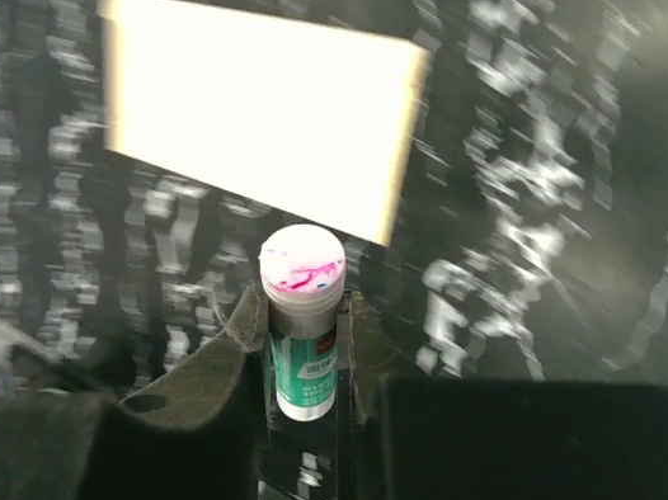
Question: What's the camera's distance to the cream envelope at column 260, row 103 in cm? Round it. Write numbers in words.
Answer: thirty-three centimetres

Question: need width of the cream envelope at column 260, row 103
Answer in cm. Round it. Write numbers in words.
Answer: eleven centimetres

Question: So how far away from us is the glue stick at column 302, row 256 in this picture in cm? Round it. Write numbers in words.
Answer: thirteen centimetres

